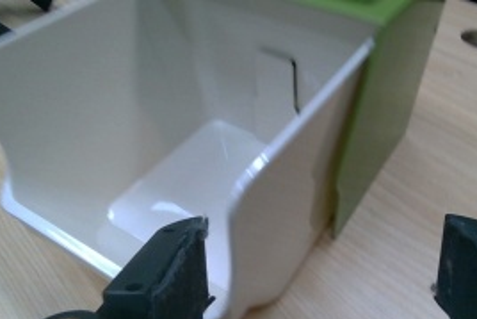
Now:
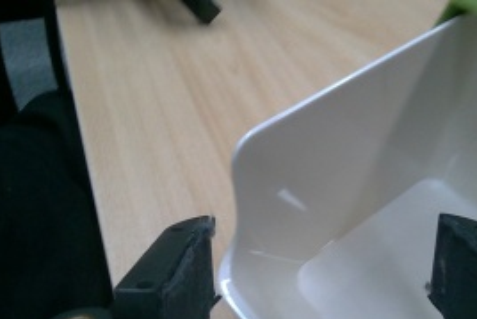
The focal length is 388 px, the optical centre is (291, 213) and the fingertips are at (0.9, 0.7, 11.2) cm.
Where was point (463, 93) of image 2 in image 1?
[193, 37]
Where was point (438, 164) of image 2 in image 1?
[209, 105]
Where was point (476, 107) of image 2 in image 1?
[207, 46]
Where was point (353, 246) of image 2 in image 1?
[156, 183]
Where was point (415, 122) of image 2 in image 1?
[162, 68]
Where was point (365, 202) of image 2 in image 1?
[151, 145]
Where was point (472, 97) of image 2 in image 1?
[203, 39]
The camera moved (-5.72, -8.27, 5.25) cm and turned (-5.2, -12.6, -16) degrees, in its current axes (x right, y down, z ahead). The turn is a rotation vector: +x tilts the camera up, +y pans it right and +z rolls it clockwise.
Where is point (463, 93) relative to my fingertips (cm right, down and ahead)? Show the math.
In image 1: (193, 37)
Lens distortion: small
With the camera's turn undone = (193, 37) rotated by (5.2, 12.6, 16) degrees = (335, -13)
Parallax in x = 335 - 463 = -128 px
Pixels from centre = 335 - 291 = 44 px
Depth = (focal length × move right - pixels from centre × move ahead) / parallax = (388 × (-5.72) - 44 × 5.25) / (-128) = (-2219.36 - 231) / (-128) = -2450.36 / (-128) = 19.1 cm
Right of the camera = (x - centre x) × depth / focal length = (463 - 291) × 19.1 / 388 = 8.5 cm
Down from the camera = (y - centre y) × depth / focal length = (93 - 213) × 19.1 / 388 = -5.9 cm
From the fingertips = (right, down, depth) - fingertips = (8.5, -5.9, 19.1) - (0.9, 0.7, 11.2) = (7.6, -6.6, 7.9) cm
Between the fingers? no
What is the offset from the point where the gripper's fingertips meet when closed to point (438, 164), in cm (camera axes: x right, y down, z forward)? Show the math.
In image 1: (209, 105)
Lens distortion: small
With the camera's turn undone = (209, 105) rotated by (5.2, 12.6, 16) degrees = (332, 61)
Parallax in x = 332 - 438 = -106 px
Pixels from centre = 332 - 291 = 41 px
Depth = (focal length × move right - pixels from centre × move ahead) / parallax = (388 × (-5.72) - 41 × 5.25) / (-106) = (-2219.36 - 215.25) / (-106) = -2434.61 / (-106) = 23.0 cm
Right of the camera = (x - centre x) × depth / focal length = (438 - 291) × 23.0 / 388 = 8.7 cm
Down from the camera = (y - centre y) × depth / focal length = (164 - 213) × 23.0 / 388 = -2.9 cm
From the fingertips = (right, down, depth) - fingertips = (8.7, -2.9, 23.0) - (0.9, 0.7, 11.2) = (7.8, -3.6, 11.8) cm
Between the fingers? no
